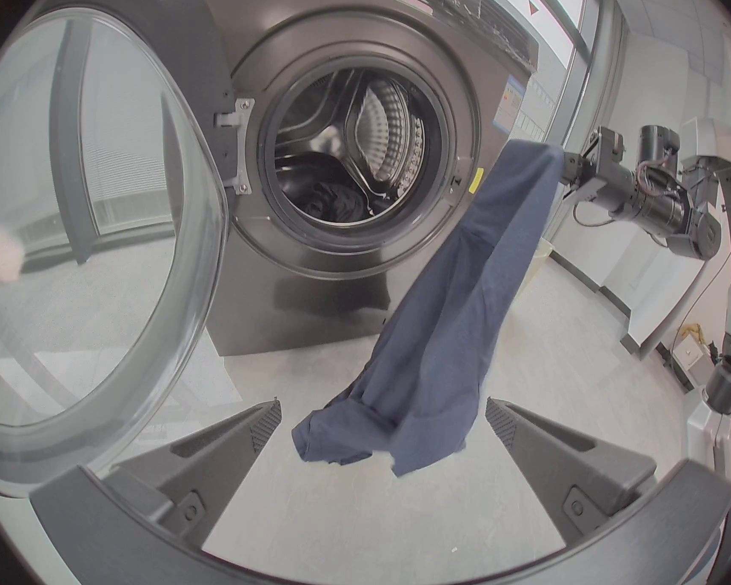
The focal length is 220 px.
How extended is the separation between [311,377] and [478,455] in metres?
0.450

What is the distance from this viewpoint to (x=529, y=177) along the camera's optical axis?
17.0 centimetres

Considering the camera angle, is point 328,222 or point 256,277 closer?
point 256,277

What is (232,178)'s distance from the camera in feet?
0.735

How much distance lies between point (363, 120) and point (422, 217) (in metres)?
0.340

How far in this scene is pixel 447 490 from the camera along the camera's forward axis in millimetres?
349

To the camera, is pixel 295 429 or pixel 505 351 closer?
pixel 295 429

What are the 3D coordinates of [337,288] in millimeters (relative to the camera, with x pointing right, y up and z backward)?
(-59, 8, -463)

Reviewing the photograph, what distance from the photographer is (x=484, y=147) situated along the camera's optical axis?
0.350 metres

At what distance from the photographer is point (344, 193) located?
48.2 cm

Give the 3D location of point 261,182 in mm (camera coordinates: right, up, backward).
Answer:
(-151, 157, -283)

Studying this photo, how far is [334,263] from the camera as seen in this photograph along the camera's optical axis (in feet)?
1.396

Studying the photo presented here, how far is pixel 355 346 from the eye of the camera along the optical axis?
61.6 centimetres

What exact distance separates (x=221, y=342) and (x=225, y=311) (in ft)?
0.342

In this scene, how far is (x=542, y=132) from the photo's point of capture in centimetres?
122.6

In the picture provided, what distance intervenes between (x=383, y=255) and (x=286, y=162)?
14.22 inches

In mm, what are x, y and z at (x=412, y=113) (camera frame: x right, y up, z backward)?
(85, 338, -338)

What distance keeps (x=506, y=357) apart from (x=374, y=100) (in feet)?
3.012

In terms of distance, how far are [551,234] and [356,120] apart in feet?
7.323

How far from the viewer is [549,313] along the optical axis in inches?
39.23

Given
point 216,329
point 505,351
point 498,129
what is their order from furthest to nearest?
point 505,351 → point 216,329 → point 498,129

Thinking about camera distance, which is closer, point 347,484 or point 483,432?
point 347,484

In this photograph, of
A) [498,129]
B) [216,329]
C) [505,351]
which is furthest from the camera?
[505,351]
